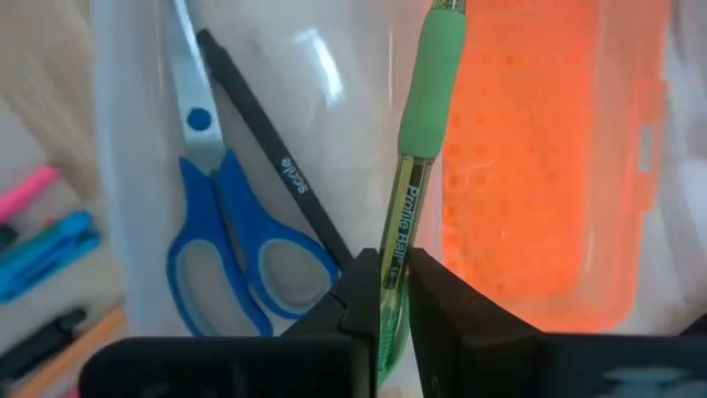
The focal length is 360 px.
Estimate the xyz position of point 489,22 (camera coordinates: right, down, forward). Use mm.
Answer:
(74, -98, 195)

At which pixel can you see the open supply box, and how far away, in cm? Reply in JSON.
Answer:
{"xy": [133, 133], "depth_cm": 15.9}

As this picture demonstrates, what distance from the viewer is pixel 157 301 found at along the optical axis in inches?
6.77

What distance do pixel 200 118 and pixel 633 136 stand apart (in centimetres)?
24.0

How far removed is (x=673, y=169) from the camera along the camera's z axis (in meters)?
0.25

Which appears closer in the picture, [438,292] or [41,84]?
[438,292]

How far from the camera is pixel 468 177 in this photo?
8.11 inches

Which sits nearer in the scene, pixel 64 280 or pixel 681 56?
pixel 64 280

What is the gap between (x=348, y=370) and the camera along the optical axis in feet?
0.12

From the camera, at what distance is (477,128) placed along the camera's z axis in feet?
0.67

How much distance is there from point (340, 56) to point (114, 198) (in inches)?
4.88

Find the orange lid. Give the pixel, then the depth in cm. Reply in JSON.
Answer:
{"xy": [541, 155], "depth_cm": 21.7}

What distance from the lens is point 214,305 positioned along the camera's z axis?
17.5cm

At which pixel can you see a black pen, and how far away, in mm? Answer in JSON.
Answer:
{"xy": [294, 177], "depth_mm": 175}

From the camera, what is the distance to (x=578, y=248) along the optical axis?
23.3 centimetres

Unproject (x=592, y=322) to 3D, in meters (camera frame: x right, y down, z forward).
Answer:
(0.146, 0.074, 0.219)

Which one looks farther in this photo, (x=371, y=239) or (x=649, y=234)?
(x=649, y=234)

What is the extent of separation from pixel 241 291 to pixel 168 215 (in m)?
0.05

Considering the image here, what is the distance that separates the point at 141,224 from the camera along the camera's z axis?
0.543 feet

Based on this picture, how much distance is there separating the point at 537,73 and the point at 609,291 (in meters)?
0.14
